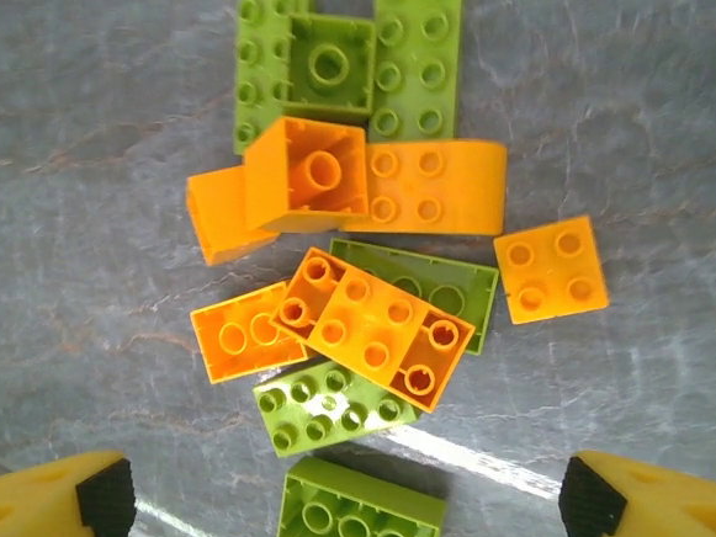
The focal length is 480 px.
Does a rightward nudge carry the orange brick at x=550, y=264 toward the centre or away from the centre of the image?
away from the centre

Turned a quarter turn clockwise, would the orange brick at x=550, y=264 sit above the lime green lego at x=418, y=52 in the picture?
no

